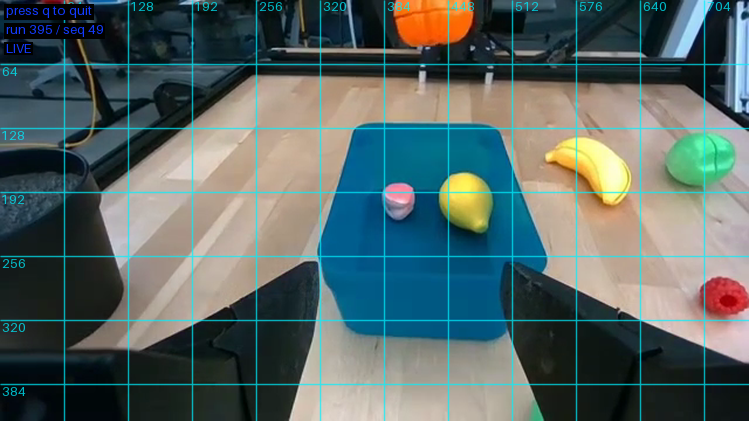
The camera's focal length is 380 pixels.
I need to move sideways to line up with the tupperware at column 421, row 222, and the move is 3 centimetres to the right.
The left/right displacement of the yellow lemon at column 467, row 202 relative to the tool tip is 6 centimetres to the right.
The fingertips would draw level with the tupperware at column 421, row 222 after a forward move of 21 centimetres.
